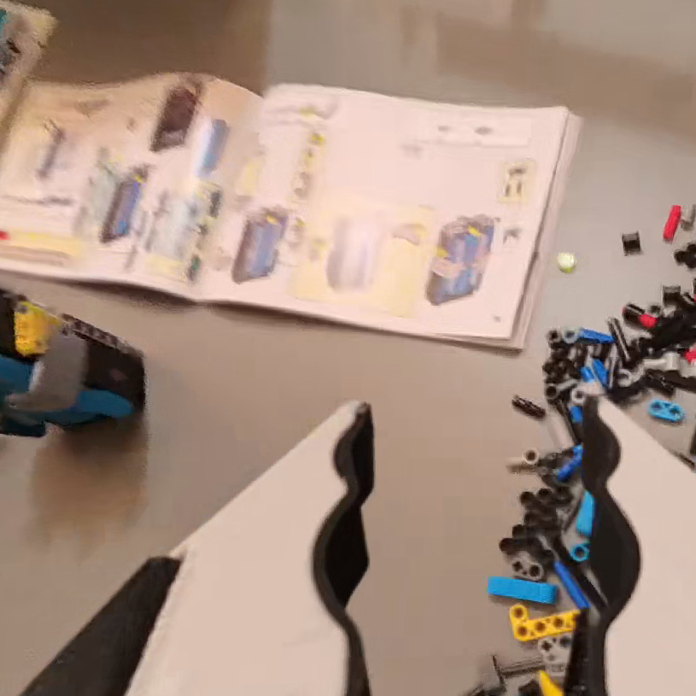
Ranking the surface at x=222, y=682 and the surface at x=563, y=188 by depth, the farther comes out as the surface at x=563, y=188.
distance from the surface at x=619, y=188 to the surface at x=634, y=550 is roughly 28.7 cm
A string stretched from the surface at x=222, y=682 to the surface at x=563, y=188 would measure 32.1 cm.
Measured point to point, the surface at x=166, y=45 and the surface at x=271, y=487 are 45.0 cm apart.
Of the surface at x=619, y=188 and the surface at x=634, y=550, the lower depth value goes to the surface at x=634, y=550.
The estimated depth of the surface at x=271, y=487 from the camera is 10.9 cm.
